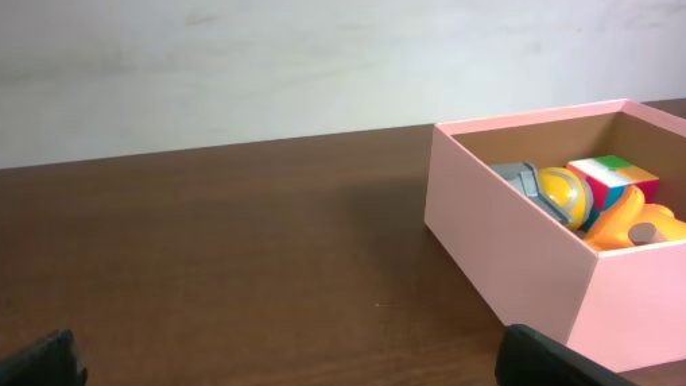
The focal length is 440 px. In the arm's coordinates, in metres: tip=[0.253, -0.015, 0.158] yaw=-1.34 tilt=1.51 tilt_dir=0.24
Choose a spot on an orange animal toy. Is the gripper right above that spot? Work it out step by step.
Orange animal toy: at (638, 223)
Spot straight below the gripper: below the image
Offset right in the image ≈ 0.221 m
Offset up in the image ≈ 0.175 m
Image right, in the arm's axes = (cos(yaw), sin(yaw)) = (cos(-1.34), sin(-1.34)) = (0.229, -0.973)
Image up, in the arm's axes = (-sin(yaw), cos(yaw)) = (0.973, 0.229)
Move = offset right · image right + offset up · image up = 0.221 · (0.229, -0.973) + 0.175 · (0.973, 0.229) = (0.221, -0.175) m
Goal = tip + move = (0.253, -0.015) + (0.221, -0.175) = (0.474, -0.190) m
Length of the move = √(0.221² + (-0.175)²) = 0.282 m
Lined up (within 0.02 m)? 0.282 ≥ 0.02, so no
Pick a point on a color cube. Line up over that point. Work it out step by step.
Color cube: at (608, 173)
Spot straight below the gripper: below the image
Offset right in the image ≈ 0.269 m
Offset up in the image ≈ 0.278 m
Image right, in the arm's axes = (cos(yaw), sin(yaw)) = (cos(-1.34), sin(-1.34)) = (0.229, -0.973)
Image up, in the arm's axes = (-sin(yaw), cos(yaw)) = (0.973, 0.229)
Move = offset right · image right + offset up · image up = 0.269 · (0.229, -0.973) + 0.278 · (0.973, 0.229) = (0.332, -0.198) m
Goal = tip + move = (0.253, -0.015) + (0.332, -0.198) = (0.585, -0.213) m
Length of the move = √(0.332² + (-0.198)²) = 0.387 m
Lined up to begin with (within 0.02 m)? 0.387 ≥ 0.02, so no
